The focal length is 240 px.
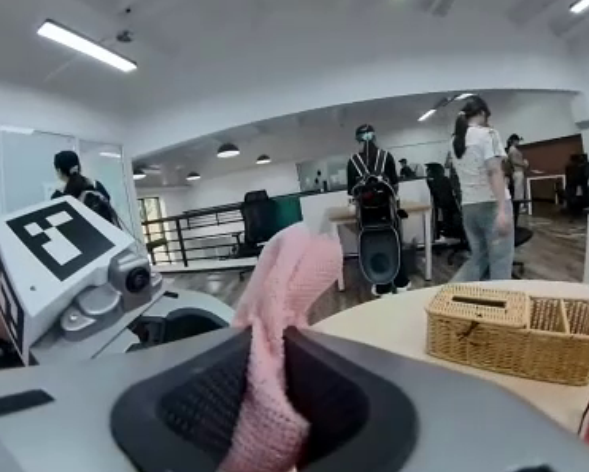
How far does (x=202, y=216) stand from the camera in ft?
12.959

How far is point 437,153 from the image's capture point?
4.347m

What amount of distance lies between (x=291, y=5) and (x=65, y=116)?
354.9 cm

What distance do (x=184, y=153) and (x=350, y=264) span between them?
13.002ft

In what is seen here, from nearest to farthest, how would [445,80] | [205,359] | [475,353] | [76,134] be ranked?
[205,359]
[475,353]
[76,134]
[445,80]

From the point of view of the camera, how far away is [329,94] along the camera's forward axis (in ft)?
10.107

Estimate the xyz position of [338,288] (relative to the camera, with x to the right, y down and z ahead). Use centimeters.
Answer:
(46.9, 55.4, 251.0)

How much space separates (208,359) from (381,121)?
16.768 ft

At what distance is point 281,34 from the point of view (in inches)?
110.05

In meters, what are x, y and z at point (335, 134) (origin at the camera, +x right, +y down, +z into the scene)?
(0.805, -1.912, 4.274)

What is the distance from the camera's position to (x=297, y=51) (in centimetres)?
289.3

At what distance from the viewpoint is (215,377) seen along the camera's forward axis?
75 mm

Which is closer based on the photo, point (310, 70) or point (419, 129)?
point (310, 70)

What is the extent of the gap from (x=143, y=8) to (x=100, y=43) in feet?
3.385

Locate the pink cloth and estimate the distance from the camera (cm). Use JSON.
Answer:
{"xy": [281, 318], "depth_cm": 10.7}

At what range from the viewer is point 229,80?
310.7 centimetres

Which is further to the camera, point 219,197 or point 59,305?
point 219,197

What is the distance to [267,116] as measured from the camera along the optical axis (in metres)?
3.263
